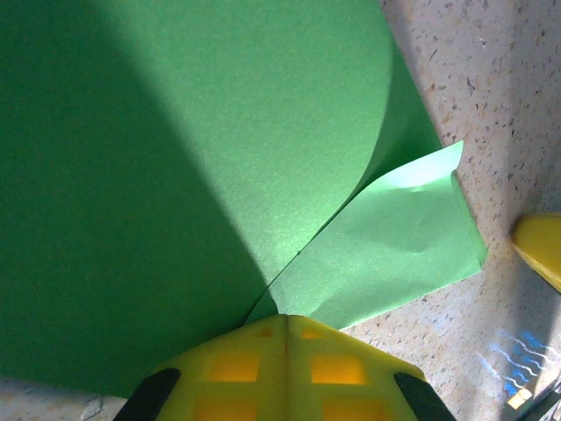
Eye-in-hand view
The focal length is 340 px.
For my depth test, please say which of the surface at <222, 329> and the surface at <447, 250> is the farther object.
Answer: the surface at <447, 250>
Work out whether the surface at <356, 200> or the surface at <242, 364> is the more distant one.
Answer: the surface at <356, 200>
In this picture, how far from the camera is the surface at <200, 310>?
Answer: approx. 7.6 centimetres
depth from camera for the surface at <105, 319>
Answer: approx. 6.4 centimetres
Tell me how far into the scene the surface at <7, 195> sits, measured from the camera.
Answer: approx. 5.0 centimetres
